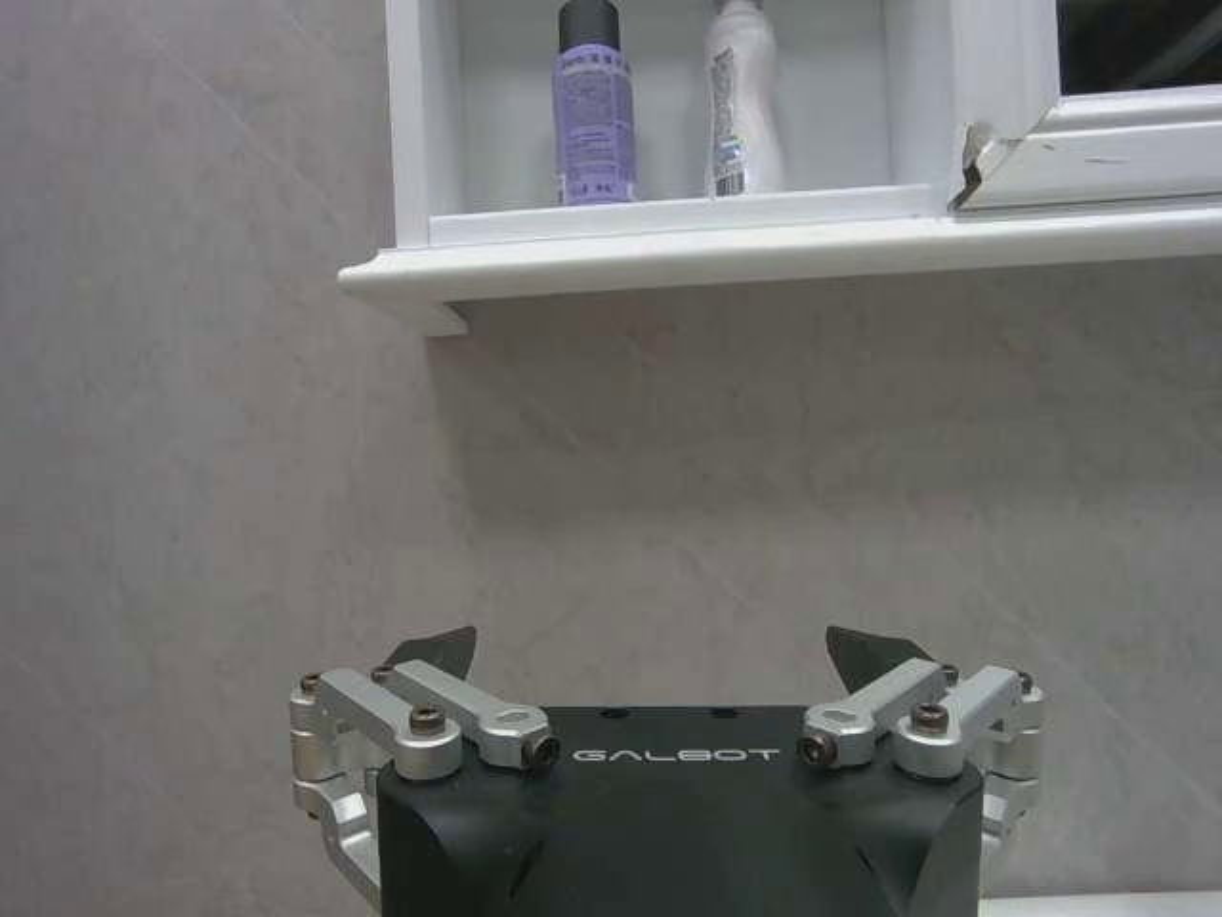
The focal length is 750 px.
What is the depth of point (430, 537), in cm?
48.7
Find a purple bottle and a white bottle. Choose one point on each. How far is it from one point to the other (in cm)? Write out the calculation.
Purple bottle: at (592, 77), depth ≈ 39.9 cm
White bottle: at (739, 46), depth ≈ 42.1 cm
Offset in the image plane ≈ 8.7 cm
Depth offset = 42.1 − 39.9 = 2.2 cm
Straight-line distance = √(offset in the image plane² + depth offset²) = √(8.7² + 2.2²) = 9.0 cm
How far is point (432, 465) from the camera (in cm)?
48.7
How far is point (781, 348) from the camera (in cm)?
47.4
